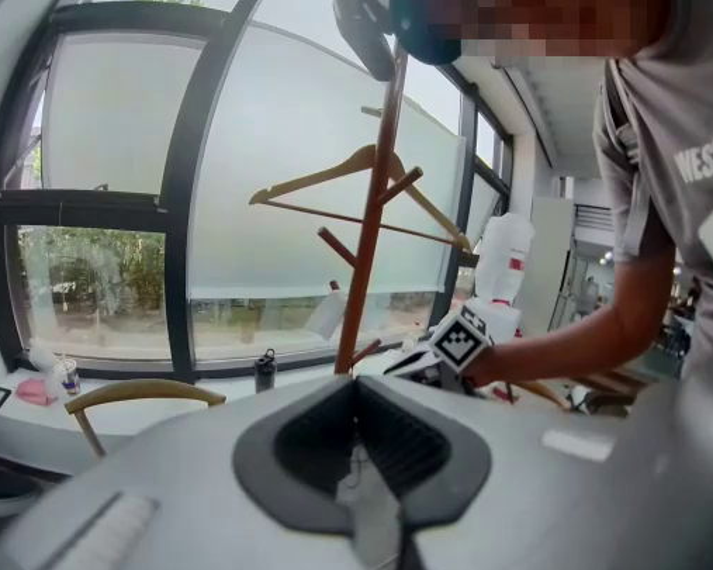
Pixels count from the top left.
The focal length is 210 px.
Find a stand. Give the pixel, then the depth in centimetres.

column 364, row 262, 37.4cm

